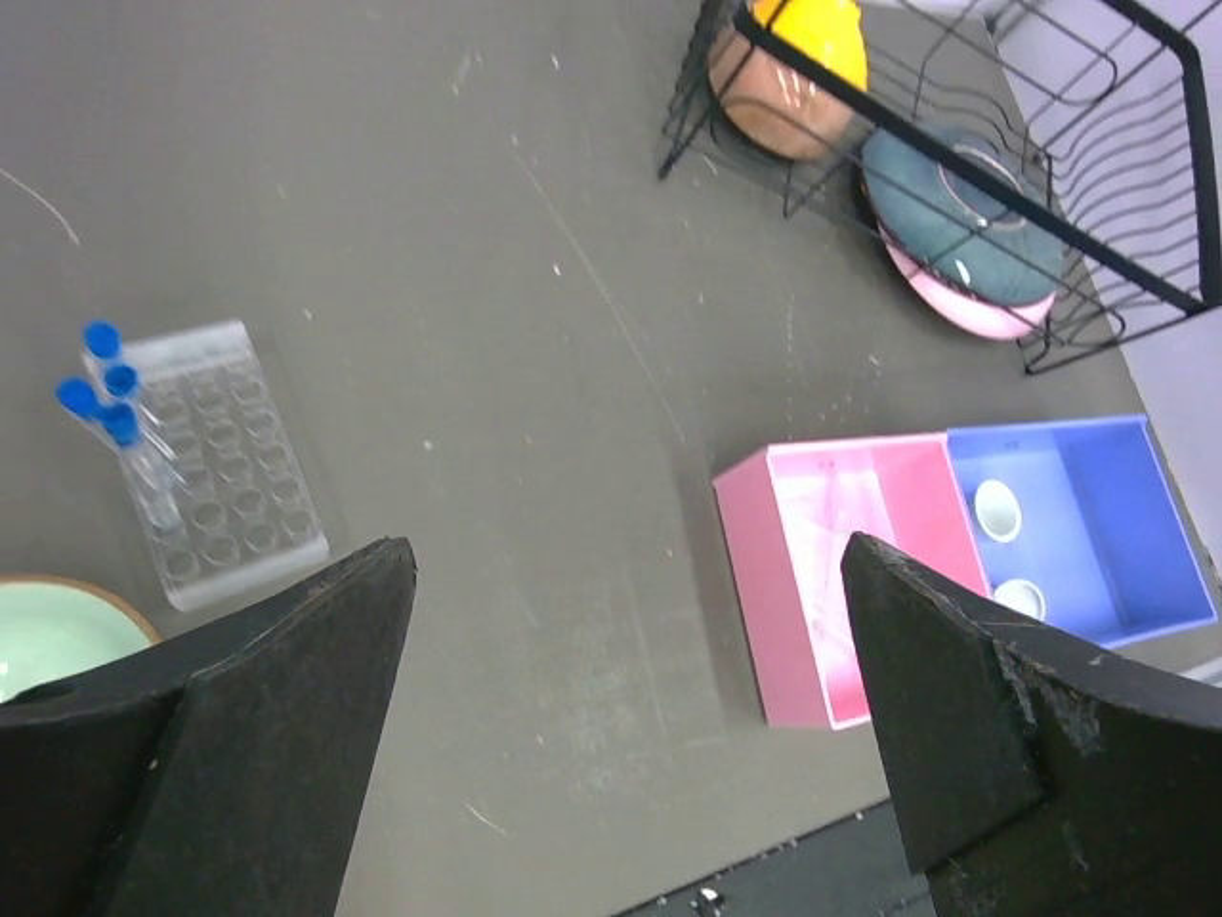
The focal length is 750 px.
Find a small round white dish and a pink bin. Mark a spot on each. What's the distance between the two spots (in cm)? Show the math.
Small round white dish: at (999, 514), depth: about 56.8 cm
Pink bin: at (892, 501), depth: about 56.2 cm
Difference across the image: about 8.5 cm
Depth difference = 56.8 - 56.2 = 0.6 cm
Straight-line distance = sqrt(difference across the image^2 + depth difference^2) = sqrt(8.5^2 + 0.6^2) = 8.5 cm
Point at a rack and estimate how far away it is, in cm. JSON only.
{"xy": [1096, 104], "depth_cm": 75.0}
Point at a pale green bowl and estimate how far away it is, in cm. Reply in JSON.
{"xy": [65, 629], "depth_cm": 32.6}
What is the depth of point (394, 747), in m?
0.397
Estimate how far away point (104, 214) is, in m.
0.423
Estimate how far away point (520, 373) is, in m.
0.491
